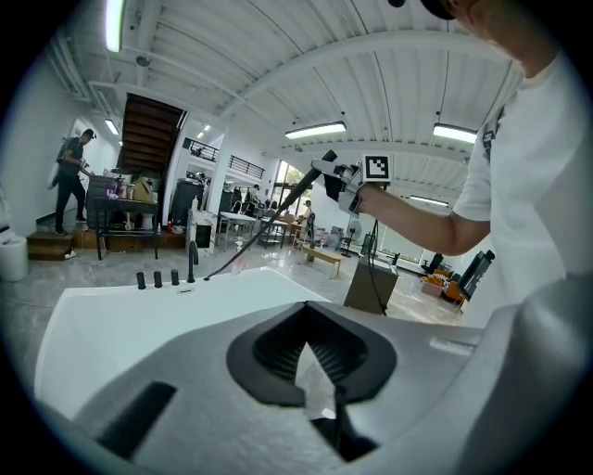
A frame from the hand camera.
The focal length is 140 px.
Which object, the spot at pixel (296, 227) or the spot at pixel (203, 252), has more distance to the camera? Answer: The farther one is the spot at pixel (296, 227).
Depth estimate for the spot at pixel (355, 128), please. (Unit: m) Answer: Roughly 2.10 metres.
what is distance of the spot at pixel (199, 246) to the camera
(Unit: m) Answer: It's roughly 2.23 metres from the lens.
Let me check the distance from the spot at pixel (203, 252) to the spot at pixel (355, 128). (Unit: m) Answer: It comes to 3.63 metres.
